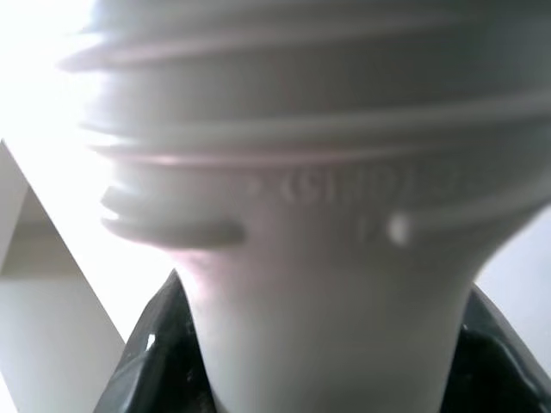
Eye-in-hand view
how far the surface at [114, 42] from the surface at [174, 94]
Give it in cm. 3.6
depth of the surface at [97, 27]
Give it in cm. 9.4
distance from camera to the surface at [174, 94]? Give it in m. 0.070
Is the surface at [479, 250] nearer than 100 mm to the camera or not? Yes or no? Yes
